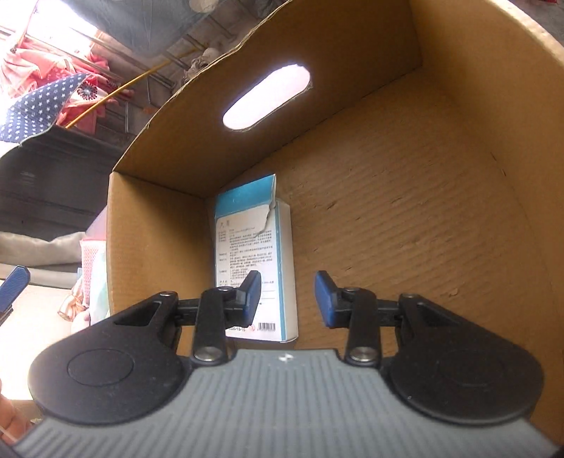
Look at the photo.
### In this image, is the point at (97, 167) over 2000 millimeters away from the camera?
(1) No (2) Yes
1

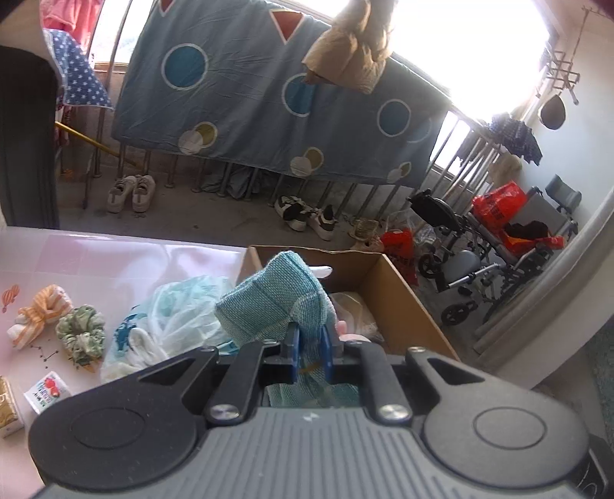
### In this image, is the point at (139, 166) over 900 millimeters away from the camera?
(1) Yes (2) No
1

